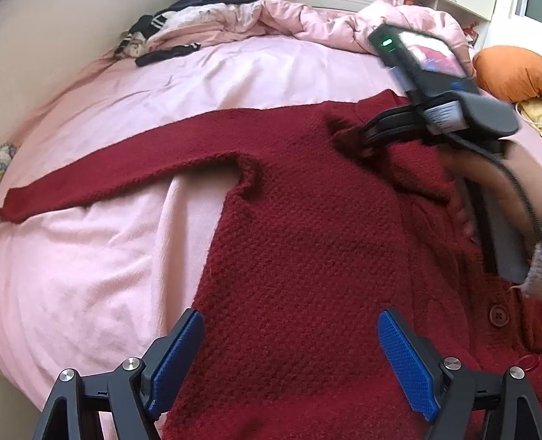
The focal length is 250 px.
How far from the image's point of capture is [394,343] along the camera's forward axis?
8.4cm

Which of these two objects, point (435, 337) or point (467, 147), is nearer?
point (467, 147)

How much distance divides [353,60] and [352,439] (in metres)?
0.788

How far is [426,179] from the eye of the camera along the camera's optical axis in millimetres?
251

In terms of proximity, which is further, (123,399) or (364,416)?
(364,416)

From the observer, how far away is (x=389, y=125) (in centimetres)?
16.3

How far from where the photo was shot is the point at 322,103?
0.376 m

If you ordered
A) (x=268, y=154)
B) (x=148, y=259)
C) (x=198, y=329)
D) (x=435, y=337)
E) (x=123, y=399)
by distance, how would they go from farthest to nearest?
(x=268, y=154) > (x=148, y=259) > (x=435, y=337) > (x=198, y=329) > (x=123, y=399)

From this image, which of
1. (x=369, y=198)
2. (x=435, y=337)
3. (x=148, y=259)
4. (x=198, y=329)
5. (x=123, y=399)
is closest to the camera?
(x=123, y=399)

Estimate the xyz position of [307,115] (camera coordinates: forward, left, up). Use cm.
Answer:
(34.9, -5.1, 15.6)

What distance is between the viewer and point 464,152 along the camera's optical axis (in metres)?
0.130

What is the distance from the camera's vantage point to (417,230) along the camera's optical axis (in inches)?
8.43

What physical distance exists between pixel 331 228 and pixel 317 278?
0.051m

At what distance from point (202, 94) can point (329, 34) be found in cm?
53.3

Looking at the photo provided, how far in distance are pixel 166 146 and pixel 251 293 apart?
8.80 inches

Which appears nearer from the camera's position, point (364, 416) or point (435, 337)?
point (364, 416)

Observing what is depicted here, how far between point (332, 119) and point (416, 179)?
15.4 centimetres

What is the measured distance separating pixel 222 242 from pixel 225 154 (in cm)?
9.8

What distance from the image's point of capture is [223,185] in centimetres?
25.7

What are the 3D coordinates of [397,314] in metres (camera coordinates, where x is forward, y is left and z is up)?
(0.094, -0.055, -0.040)

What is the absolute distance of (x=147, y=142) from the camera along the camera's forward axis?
31.3cm

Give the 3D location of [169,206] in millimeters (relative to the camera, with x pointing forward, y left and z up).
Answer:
(218, 93, 14)

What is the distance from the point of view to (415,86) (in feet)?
0.440
